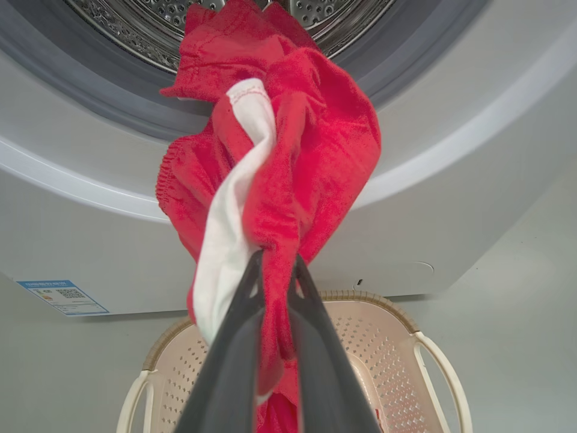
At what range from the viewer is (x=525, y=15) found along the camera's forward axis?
0.173 meters

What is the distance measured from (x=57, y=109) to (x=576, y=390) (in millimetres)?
668

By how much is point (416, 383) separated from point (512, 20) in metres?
0.313

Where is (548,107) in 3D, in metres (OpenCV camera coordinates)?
(0.186, -0.078, 0.207)

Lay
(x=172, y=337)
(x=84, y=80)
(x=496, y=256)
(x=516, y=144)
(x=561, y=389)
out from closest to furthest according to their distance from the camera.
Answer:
(x=84, y=80)
(x=516, y=144)
(x=172, y=337)
(x=561, y=389)
(x=496, y=256)

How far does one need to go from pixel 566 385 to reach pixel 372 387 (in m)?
0.283

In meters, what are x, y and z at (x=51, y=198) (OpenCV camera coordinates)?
(-0.194, -0.015, 0.233)

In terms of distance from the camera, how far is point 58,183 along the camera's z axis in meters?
0.230

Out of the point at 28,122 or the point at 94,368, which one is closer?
the point at 28,122

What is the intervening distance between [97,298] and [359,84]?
398 mm

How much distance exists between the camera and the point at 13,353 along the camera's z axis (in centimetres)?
40.7

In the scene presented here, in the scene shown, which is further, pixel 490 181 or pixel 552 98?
pixel 490 181

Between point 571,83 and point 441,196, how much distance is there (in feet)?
0.394

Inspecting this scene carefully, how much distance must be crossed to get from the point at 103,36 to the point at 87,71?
0.060 metres

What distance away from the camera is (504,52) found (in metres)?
0.189

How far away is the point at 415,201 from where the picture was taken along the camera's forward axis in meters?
0.276

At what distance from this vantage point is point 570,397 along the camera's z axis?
38.8 centimetres

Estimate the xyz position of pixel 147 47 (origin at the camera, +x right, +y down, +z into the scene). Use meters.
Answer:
(-0.114, -0.137, 0.231)

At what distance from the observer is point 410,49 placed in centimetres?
18.3

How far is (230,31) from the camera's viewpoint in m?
0.163

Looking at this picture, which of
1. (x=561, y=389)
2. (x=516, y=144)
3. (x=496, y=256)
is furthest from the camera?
(x=496, y=256)

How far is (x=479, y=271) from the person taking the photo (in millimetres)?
515

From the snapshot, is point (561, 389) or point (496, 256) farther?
point (496, 256)
